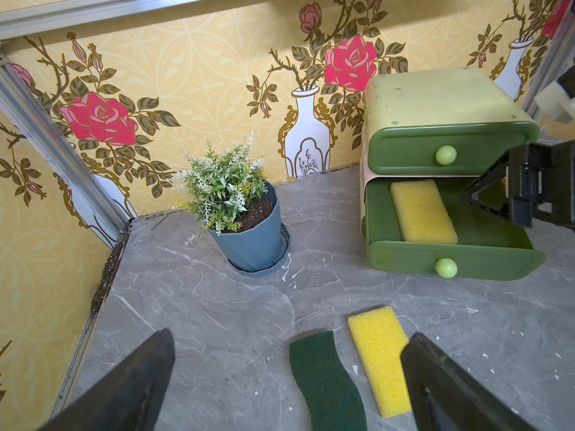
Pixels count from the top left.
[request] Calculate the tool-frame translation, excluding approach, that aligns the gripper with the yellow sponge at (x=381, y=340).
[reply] Right by 13.6 cm / down by 21.8 cm.
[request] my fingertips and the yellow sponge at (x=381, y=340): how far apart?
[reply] Around 30.3 cm.
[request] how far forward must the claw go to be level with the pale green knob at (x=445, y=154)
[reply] Around 24.0 cm.
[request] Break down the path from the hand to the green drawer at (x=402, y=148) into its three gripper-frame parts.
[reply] Right by 15.9 cm / up by 1.0 cm / forward by 26.0 cm.
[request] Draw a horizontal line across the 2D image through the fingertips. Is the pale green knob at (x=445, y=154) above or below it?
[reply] Above.
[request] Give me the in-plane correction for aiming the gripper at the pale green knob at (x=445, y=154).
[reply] Right by 20.6 cm / up by 0.7 cm.
